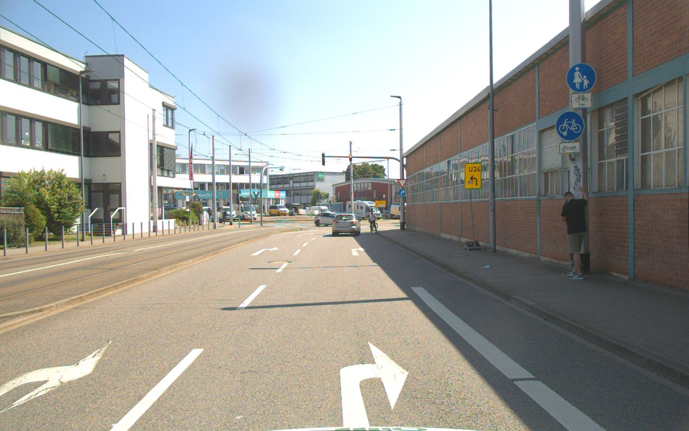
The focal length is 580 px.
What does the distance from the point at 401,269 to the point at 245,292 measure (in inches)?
227

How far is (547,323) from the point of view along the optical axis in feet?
26.6

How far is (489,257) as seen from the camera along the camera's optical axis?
17484 mm

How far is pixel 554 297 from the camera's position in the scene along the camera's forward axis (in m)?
9.62

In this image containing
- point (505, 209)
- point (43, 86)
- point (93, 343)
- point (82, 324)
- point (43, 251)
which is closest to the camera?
point (93, 343)

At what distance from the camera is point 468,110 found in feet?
78.4

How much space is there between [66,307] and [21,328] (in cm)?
166

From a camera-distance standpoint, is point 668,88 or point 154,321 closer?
point 154,321

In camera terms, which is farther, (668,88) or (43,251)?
(43,251)

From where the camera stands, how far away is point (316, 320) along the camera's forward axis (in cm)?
827

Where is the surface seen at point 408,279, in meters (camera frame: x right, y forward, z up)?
(1.39, 13.69, -1.51)

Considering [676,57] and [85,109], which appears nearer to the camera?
[676,57]

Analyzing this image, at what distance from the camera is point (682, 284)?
30.9 ft

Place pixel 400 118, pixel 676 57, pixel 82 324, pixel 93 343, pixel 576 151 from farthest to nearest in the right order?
pixel 400 118 → pixel 576 151 → pixel 676 57 → pixel 82 324 → pixel 93 343

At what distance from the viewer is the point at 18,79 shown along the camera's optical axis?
3321 cm

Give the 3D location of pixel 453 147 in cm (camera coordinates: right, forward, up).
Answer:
(486, 2727, 288)

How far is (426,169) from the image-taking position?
3547cm

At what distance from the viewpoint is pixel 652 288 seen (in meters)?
9.67

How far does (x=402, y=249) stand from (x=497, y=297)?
14102 mm

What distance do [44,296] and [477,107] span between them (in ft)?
55.9

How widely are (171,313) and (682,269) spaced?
818cm

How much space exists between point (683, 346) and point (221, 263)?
14470 mm

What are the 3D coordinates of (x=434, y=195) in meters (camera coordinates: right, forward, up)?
(4.74, 32.78, 0.87)
